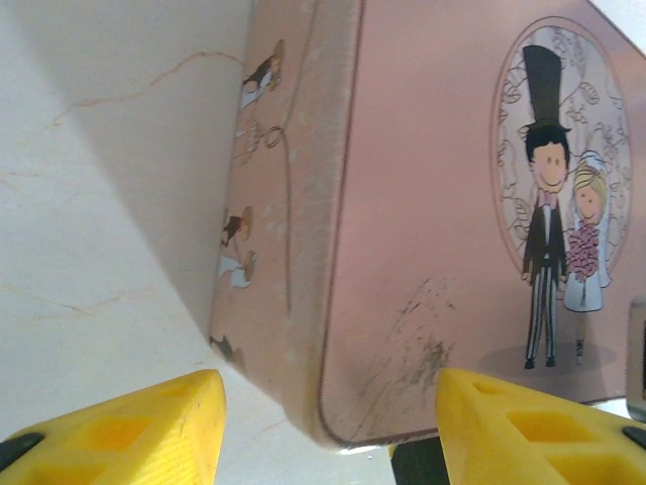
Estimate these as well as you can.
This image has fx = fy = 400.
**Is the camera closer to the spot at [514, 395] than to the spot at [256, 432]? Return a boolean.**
true

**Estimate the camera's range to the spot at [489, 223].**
131mm

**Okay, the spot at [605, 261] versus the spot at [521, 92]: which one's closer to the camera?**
the spot at [521, 92]

